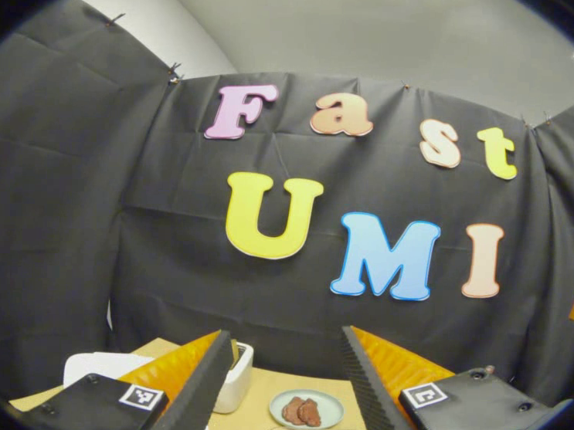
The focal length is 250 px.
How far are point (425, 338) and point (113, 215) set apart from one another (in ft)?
4.68

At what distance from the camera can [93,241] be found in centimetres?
80.9

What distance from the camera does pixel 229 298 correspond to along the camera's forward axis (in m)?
0.86

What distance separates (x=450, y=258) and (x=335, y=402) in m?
0.69

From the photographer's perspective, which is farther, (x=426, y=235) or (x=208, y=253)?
(x=208, y=253)

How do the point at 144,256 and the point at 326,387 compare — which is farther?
the point at 144,256

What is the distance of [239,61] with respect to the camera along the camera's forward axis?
2.29m

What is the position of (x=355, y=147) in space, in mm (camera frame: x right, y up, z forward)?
(265, 299, 892)

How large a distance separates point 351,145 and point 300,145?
0.654 ft

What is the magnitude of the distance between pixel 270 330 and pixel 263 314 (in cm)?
7.9

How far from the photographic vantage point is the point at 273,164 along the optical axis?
0.94 meters

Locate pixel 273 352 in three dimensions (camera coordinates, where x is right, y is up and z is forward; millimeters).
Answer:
(-49, -595, 805)

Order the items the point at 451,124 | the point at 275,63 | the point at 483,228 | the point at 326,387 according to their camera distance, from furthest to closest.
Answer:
the point at 275,63 > the point at 451,124 > the point at 483,228 > the point at 326,387

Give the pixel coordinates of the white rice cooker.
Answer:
(96, 367)

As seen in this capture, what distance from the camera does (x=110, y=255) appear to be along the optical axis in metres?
0.90

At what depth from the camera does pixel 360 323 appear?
30.47 inches

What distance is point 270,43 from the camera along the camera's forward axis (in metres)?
1.94

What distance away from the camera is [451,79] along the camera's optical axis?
1691mm
